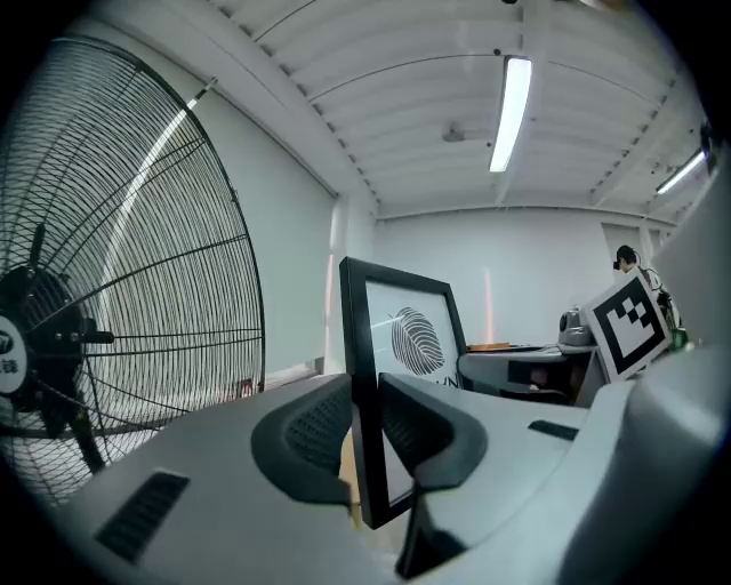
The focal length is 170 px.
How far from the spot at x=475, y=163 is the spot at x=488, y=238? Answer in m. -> about 1.31 m
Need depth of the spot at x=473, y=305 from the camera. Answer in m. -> about 2.64 m
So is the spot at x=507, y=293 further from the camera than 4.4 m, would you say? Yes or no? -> no
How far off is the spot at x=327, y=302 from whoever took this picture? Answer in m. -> about 2.14 m
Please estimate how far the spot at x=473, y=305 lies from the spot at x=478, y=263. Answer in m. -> about 0.75 m
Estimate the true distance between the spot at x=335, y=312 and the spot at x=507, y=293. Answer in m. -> about 2.81 m
